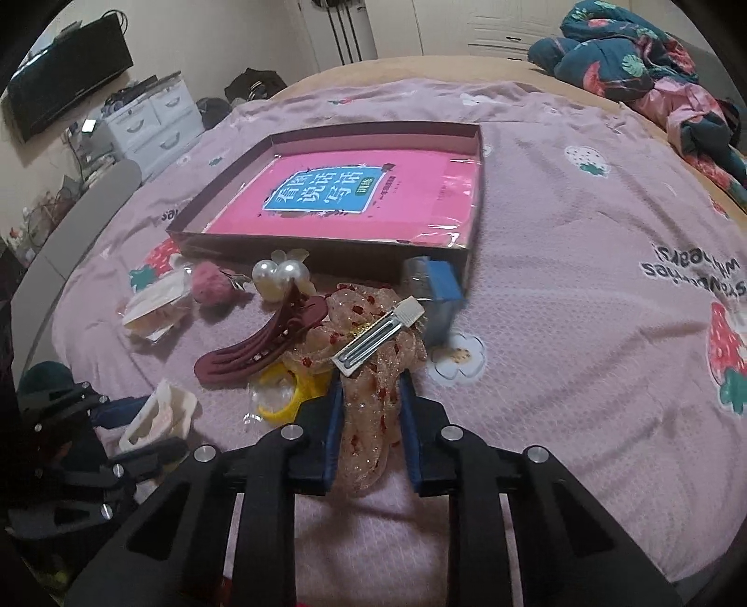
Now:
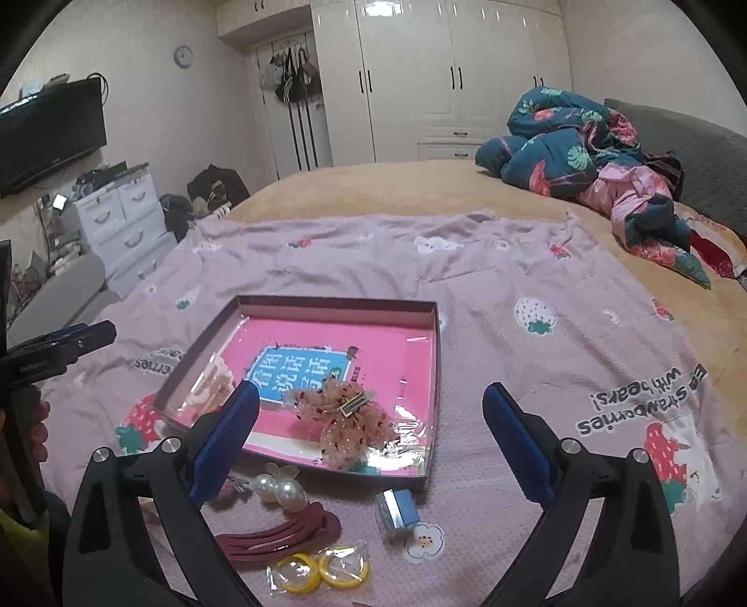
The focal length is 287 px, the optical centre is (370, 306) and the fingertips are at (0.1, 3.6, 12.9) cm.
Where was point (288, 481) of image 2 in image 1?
[293, 262]
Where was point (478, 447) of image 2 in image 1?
[529, 256]
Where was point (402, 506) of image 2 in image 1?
[437, 278]
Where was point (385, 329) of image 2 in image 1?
[425, 152]
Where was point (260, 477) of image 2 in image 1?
[261, 263]
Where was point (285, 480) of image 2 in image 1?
[288, 261]
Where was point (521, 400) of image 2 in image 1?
[575, 222]
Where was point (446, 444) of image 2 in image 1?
[491, 249]
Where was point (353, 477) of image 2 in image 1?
[377, 246]
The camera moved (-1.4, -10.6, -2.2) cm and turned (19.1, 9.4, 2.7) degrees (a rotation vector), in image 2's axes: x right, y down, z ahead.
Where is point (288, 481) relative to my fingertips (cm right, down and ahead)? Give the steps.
Match in image 1: (293, 262)
Lens distortion: too large to triangulate
Depth by eye ~ 19.2 cm
Right of the camera ~ -6.6 cm
Down from the camera ~ 13.9 cm
From the fingertips = (right, down, depth) - fingertips = (-6.6, 13.9, 19.2) - (0.1, 3.6, 12.9) = (-6.7, 10.3, 6.3) cm
If I closed now, would that point be between the fingertips? no
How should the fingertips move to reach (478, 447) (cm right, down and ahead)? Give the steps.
Match in image 1: (529, 256)
Lens distortion: too large to triangulate
Depth by eye ~ 22.8 cm
Right of the camera ~ 9.9 cm
Down from the camera ~ 12.9 cm
From the fingertips = (right, down, depth) - fingertips = (9.9, 12.9, 22.8) - (0.1, 3.6, 12.9) = (9.8, 9.3, 9.9) cm
If I closed now, would that point be between the fingertips? no
